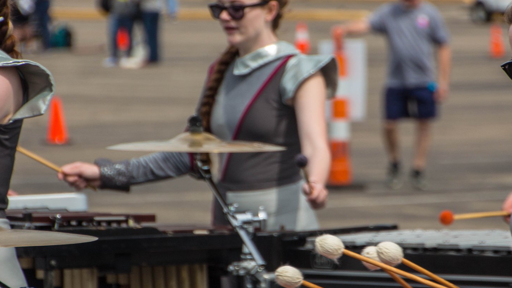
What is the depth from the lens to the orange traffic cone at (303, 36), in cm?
3131.2
